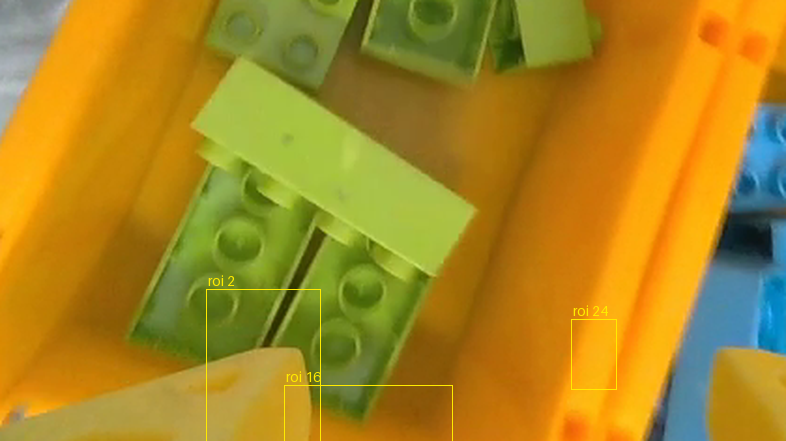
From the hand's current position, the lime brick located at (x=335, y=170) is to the left.
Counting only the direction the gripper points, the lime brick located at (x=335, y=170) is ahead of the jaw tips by 0.077m.
